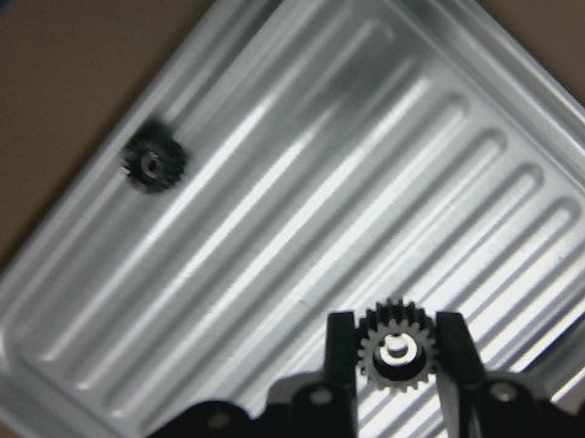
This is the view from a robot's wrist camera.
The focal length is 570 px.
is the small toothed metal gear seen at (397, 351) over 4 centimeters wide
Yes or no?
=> no
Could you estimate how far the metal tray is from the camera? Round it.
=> roughly 23 centimeters
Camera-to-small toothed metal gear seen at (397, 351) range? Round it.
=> roughly 14 centimeters
